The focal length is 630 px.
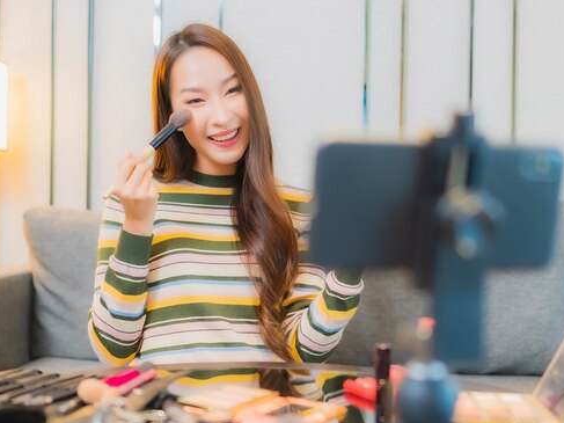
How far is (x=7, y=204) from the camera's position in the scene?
71.4 inches

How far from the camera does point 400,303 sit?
1429 mm

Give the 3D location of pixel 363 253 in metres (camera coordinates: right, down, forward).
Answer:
(0.05, 0.02, 0.38)

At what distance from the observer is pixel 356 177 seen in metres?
0.37

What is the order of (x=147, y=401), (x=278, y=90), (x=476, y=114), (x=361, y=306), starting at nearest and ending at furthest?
1. (x=476, y=114)
2. (x=147, y=401)
3. (x=361, y=306)
4. (x=278, y=90)

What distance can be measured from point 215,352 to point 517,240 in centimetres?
66

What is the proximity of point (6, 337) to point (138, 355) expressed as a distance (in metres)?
0.58

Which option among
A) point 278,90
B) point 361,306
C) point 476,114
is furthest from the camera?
point 278,90

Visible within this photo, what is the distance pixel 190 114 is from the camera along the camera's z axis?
3.20ft

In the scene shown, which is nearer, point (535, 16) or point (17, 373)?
point (17, 373)

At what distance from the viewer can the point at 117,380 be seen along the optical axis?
664 mm

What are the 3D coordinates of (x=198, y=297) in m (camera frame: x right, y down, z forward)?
(-0.13, 0.14, 1.01)

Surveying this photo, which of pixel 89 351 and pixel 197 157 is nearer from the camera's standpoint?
pixel 197 157

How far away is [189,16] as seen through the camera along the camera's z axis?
1732 millimetres

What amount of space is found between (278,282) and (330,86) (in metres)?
0.79

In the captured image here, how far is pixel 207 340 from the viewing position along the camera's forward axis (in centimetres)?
99

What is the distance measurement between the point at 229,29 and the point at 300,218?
78cm

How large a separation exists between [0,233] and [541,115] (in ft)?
5.02

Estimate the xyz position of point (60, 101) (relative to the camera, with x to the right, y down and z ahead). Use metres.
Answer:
(-0.63, -0.31, 1.78)

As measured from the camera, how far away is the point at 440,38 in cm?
166

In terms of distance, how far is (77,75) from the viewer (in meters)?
1.78

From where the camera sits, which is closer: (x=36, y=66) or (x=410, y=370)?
(x=410, y=370)

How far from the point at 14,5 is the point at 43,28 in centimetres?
11
